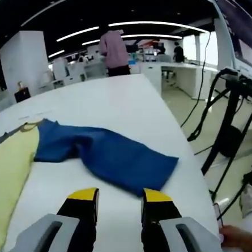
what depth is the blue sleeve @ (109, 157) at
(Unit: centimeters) 18.7 centimeters.
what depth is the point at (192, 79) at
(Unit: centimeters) 226.0 centimeters.
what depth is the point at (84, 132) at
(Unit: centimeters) 24.9 centimeters.
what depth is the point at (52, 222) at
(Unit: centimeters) 4.4 centimeters.
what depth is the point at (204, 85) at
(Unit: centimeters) 218.1 centimeters.
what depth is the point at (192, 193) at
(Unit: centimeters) 12.2 centimeters.
